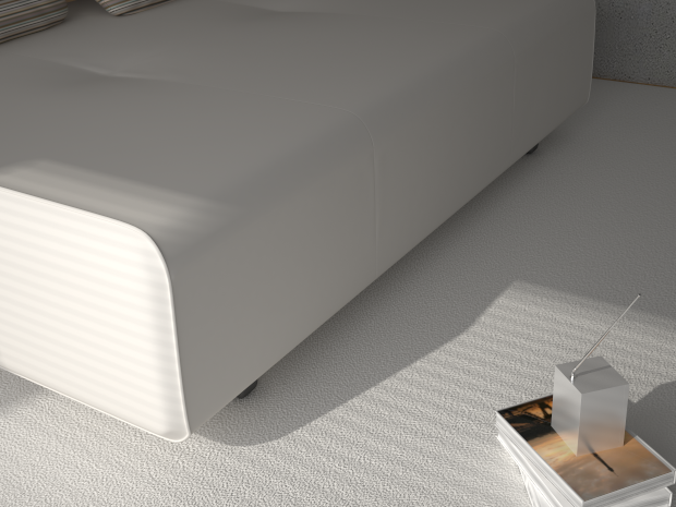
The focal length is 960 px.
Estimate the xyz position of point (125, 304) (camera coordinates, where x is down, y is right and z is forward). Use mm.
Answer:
(88, -364, 1649)

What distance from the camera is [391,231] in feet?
7.41

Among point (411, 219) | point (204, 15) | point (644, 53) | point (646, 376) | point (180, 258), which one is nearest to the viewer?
point (180, 258)

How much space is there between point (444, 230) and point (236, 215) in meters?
1.09

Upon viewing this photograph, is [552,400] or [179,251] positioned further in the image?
[552,400]

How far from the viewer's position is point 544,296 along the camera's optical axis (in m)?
2.38

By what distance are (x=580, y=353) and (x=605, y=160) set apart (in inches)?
45.3

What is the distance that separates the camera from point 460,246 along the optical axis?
2.63m

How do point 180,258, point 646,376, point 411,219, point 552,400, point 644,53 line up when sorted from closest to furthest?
point 180,258
point 552,400
point 646,376
point 411,219
point 644,53

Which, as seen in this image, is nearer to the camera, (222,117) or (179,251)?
(179,251)

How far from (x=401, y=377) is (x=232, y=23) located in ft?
4.24

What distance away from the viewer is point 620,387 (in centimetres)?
167

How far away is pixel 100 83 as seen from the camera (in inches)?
93.2

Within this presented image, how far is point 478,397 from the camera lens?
2027mm

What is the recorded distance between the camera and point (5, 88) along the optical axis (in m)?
2.33

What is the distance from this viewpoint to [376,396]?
6.69 ft

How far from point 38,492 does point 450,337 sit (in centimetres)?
95

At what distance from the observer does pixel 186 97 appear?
7.26ft

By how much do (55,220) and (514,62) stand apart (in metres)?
1.47

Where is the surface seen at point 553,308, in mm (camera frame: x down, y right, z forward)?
(127, 510, 2332)

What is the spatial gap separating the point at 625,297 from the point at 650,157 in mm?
935

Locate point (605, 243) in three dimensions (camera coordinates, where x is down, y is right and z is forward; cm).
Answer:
(-3, 71, 262)
